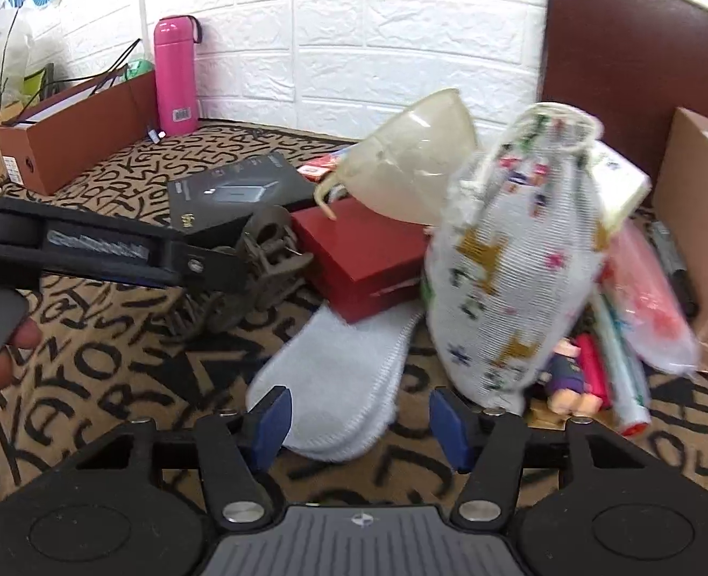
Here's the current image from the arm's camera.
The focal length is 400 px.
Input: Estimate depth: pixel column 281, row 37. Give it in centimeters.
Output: About 47.7 centimeters from the camera.
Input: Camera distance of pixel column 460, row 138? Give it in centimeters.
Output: Its depth is about 20.1 centimeters.
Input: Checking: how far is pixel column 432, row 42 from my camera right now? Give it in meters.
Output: It's roughly 0.404 meters from the lens.
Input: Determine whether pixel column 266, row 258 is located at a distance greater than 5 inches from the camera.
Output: Yes
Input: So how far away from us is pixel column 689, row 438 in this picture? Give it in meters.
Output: I'd estimate 0.154 meters.
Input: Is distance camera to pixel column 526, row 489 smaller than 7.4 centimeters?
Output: No
